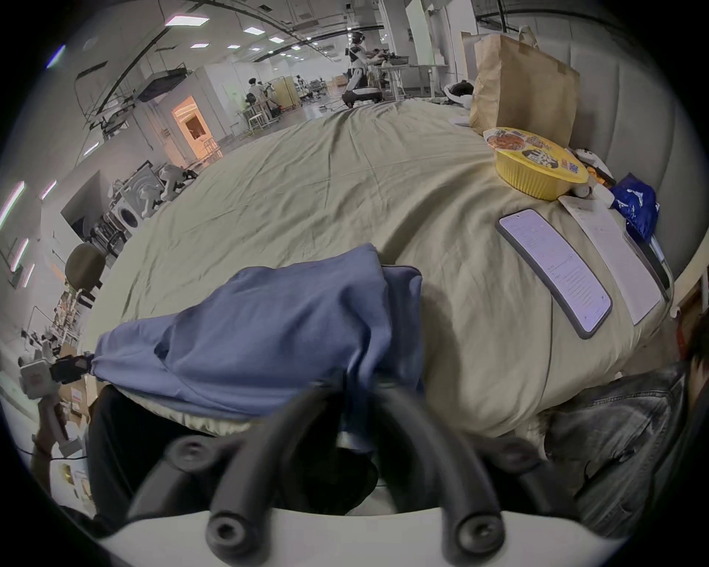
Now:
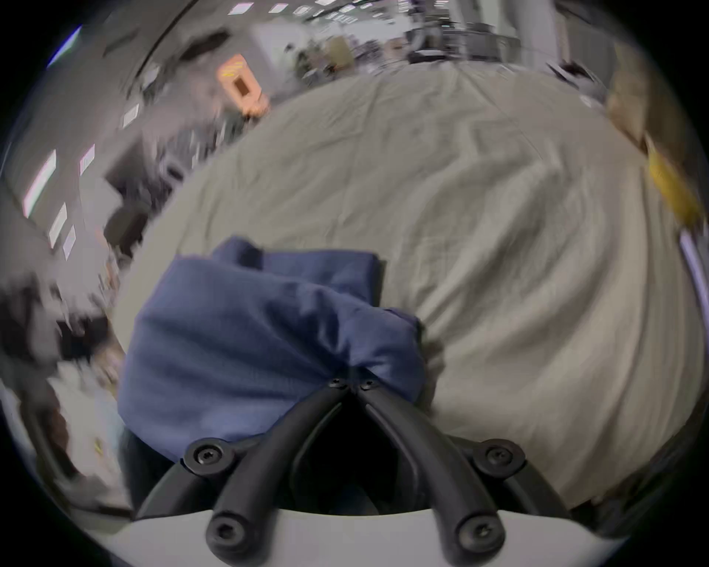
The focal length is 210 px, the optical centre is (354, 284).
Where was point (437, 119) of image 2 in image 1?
[265, 217]
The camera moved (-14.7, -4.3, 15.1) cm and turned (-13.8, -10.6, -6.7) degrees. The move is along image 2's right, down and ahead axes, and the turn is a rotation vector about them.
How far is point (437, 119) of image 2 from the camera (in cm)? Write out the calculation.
In image 1: (265, 217)
Lens distortion: too large to triangulate
Depth: about 14.5 cm
